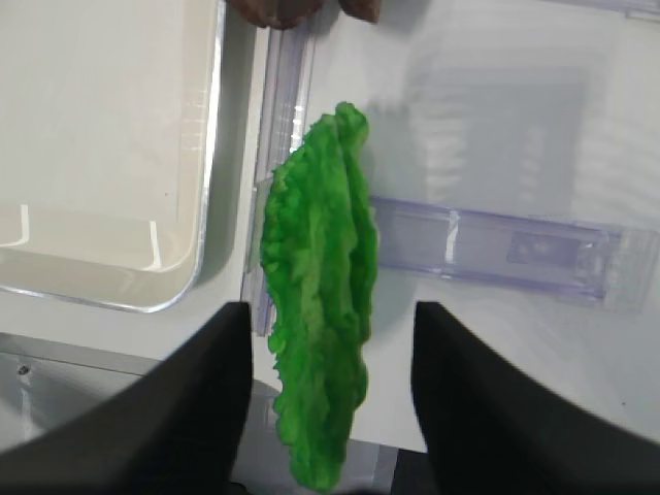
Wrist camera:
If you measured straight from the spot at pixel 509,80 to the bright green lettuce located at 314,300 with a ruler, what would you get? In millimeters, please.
It's about 134 mm.

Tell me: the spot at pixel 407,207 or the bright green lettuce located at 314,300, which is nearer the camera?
The bright green lettuce located at 314,300 is closer to the camera.

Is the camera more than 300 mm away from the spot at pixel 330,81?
no

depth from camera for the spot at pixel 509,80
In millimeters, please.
I'd estimate 220 mm.

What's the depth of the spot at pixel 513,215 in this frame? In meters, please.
Somewhere near 0.233 m.

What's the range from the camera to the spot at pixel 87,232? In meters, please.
It's about 0.249 m away.

